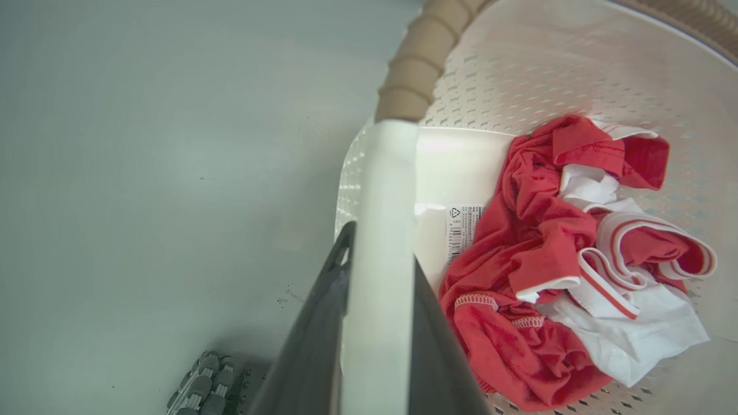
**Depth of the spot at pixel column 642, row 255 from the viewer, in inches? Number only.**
6.9

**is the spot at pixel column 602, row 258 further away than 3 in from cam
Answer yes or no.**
Yes

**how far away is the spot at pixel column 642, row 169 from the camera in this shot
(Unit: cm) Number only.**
20.7

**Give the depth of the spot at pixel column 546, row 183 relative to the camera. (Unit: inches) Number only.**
8.4

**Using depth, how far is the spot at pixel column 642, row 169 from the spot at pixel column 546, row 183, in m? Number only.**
0.074

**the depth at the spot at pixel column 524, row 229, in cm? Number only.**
22.9

